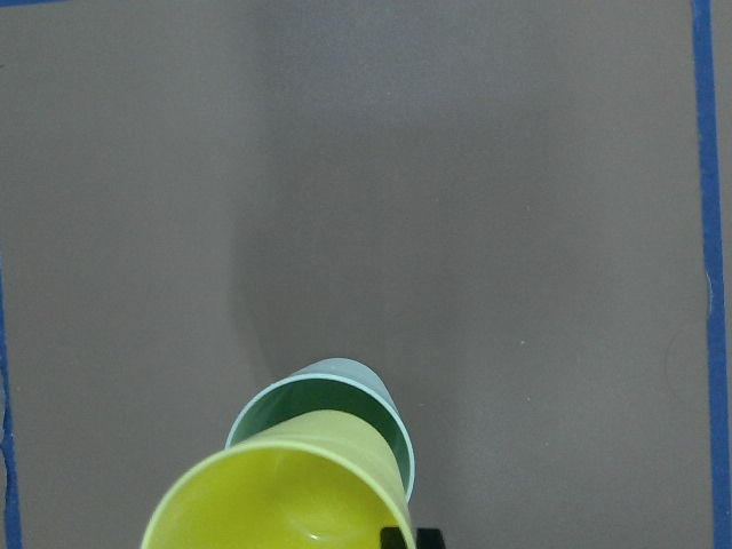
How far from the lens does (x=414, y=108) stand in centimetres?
29.1

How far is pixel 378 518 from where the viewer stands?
0.665 feet

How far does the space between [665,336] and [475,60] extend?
18.4cm

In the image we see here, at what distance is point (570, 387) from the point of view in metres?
0.292

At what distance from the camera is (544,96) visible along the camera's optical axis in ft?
0.943

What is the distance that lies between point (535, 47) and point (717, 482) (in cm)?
25.9

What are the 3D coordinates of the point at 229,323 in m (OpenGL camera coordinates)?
(-0.078, -0.029, -0.300)

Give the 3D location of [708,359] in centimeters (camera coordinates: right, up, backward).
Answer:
(18.7, -4.8, -28.8)

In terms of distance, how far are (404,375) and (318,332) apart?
54 mm

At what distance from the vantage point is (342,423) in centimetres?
20.0

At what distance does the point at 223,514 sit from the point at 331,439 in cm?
4.6

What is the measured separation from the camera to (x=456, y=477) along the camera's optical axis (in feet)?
0.971

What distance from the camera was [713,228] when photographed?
0.285 meters

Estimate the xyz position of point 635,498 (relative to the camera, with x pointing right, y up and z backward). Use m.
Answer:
(0.149, -0.125, -0.291)

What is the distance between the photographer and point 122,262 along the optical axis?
302mm

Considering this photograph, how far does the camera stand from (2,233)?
0.305m

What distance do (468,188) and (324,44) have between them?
0.371ft

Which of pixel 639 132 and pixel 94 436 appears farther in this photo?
pixel 94 436

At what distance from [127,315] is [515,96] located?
250 mm
